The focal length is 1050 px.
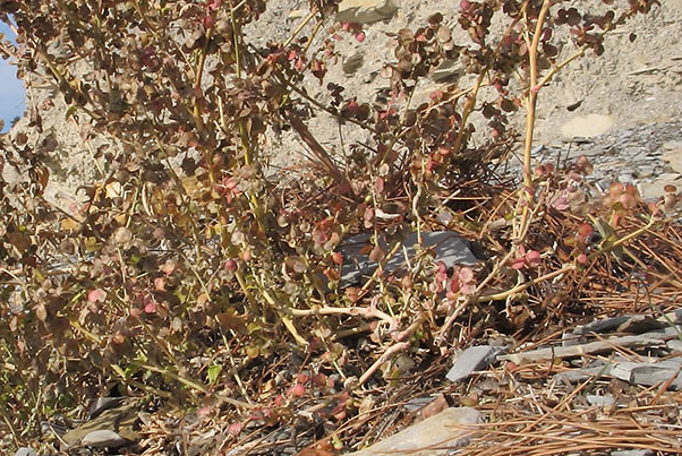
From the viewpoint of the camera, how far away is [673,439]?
2439 millimetres

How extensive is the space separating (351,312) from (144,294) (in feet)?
1.93

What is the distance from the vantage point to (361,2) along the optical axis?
869 centimetres

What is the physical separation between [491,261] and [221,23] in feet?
4.19

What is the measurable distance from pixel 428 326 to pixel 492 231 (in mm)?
678

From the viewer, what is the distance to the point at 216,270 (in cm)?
318

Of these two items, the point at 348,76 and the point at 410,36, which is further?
the point at 348,76

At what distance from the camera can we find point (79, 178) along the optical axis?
297 inches

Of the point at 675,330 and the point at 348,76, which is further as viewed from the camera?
the point at 348,76

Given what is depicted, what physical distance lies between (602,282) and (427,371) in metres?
0.68

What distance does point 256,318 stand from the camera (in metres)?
3.23

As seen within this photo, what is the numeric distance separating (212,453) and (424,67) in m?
1.42

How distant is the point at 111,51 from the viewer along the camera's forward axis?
3167mm

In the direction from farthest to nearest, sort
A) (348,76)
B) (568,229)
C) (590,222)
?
(348,76)
(568,229)
(590,222)

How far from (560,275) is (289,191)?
1270 millimetres

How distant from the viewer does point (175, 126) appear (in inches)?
118

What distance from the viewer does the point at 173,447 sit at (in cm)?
316

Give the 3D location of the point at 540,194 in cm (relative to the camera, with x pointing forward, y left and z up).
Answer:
(334, -61, 11)

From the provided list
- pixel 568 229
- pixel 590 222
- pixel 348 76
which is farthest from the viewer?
pixel 348 76

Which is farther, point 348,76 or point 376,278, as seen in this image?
point 348,76

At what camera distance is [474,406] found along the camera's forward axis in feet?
9.37

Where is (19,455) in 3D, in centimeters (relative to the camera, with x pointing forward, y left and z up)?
(307, 95, -67)

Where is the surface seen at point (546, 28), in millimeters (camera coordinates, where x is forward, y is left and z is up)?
(3372, -639, 630)
